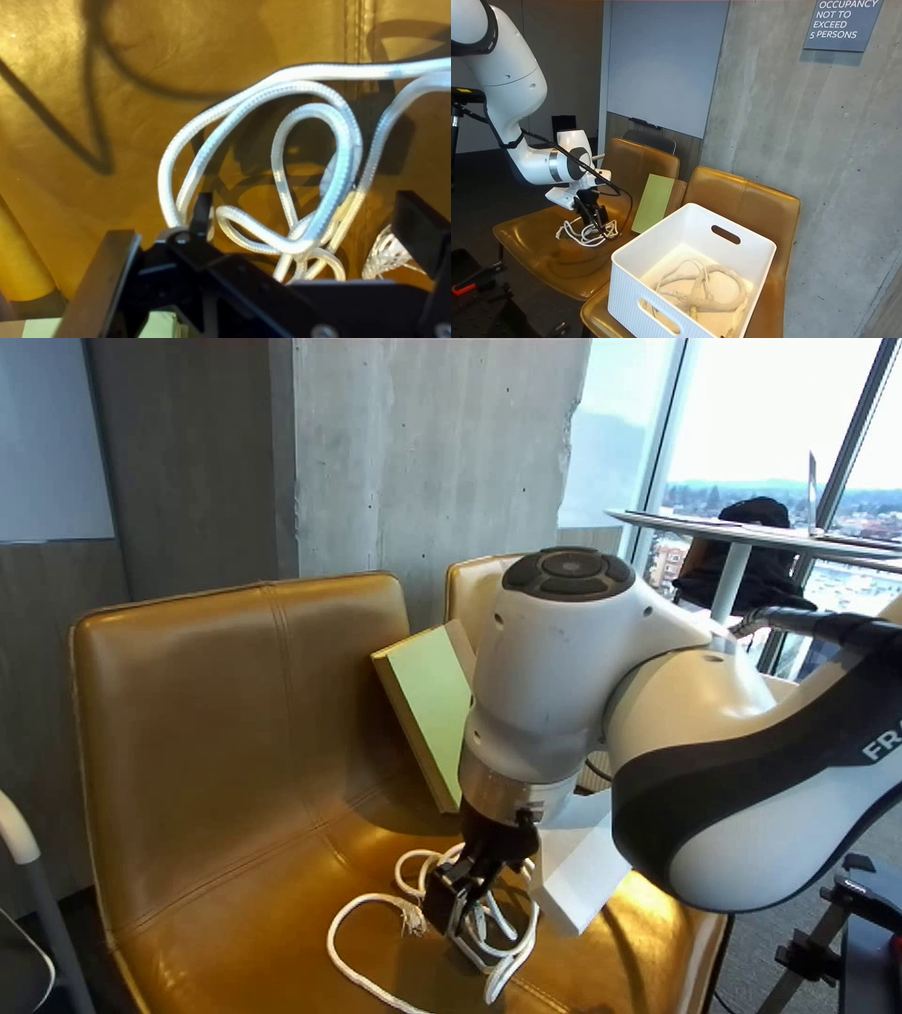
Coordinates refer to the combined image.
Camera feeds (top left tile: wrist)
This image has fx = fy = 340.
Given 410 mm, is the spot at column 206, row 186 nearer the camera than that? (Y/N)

Y

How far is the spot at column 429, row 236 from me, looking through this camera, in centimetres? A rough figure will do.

About 12 cm from the camera.

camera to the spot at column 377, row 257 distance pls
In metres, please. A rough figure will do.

It's roughly 0.19 m from the lens.

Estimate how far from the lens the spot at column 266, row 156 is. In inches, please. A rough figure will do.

7 in from the camera.

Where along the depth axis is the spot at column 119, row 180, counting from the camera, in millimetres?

That's 207 mm.

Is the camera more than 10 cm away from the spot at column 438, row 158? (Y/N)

Y

